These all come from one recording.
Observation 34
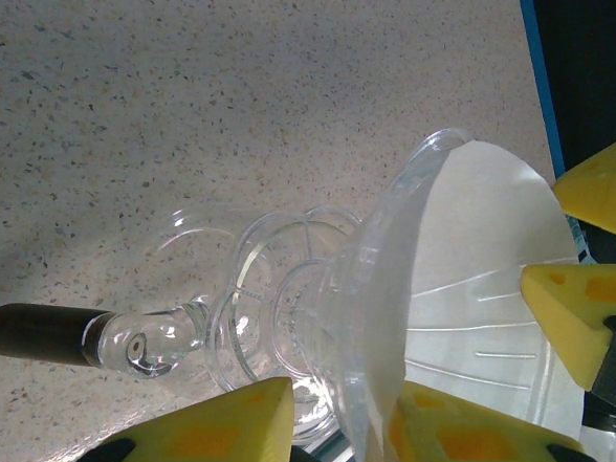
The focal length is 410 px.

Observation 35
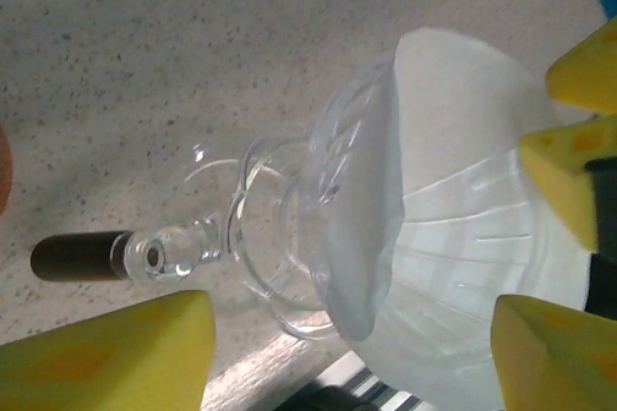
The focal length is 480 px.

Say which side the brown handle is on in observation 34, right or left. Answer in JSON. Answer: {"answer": "left"}
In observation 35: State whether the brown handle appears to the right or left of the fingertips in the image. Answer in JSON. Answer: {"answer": "left"}
